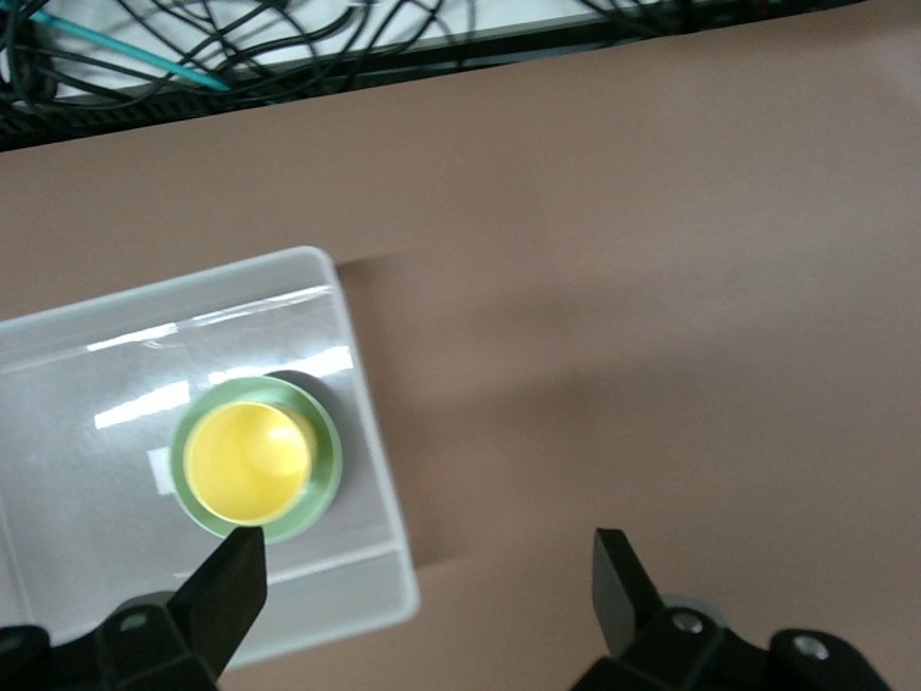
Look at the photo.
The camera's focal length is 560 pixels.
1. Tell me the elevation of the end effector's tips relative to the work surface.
The tips are 28.1cm up.
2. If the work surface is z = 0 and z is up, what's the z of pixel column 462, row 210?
Its height is 0.0cm.
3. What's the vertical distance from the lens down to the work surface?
The camera is at 44.6cm.
